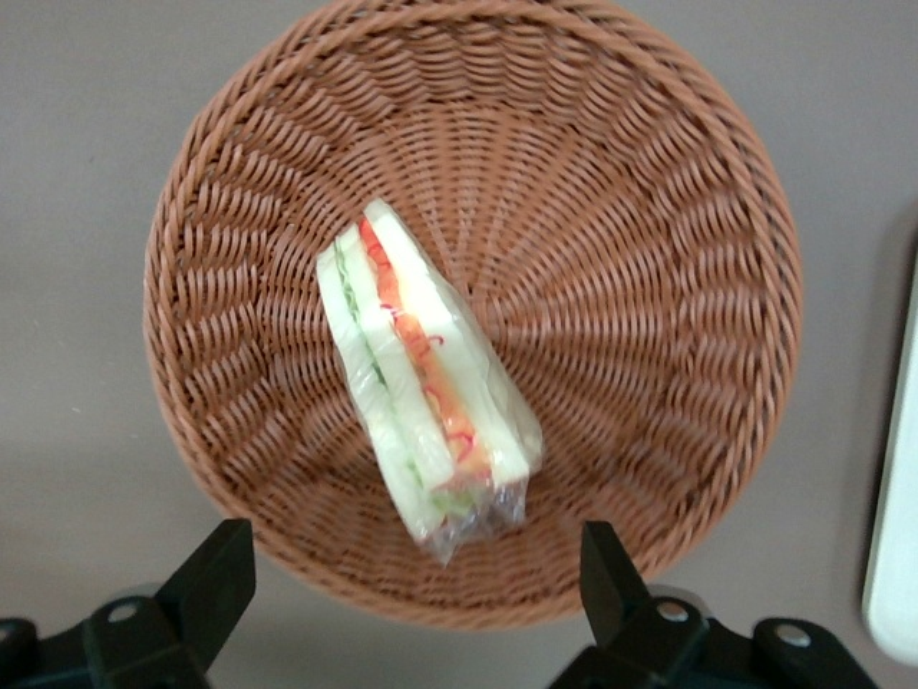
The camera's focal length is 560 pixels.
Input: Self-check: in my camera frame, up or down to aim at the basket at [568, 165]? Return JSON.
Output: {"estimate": "up"}
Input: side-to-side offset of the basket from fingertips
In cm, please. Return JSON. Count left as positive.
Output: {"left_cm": -6.4}
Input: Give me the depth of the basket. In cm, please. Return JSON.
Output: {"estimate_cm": 27.1}
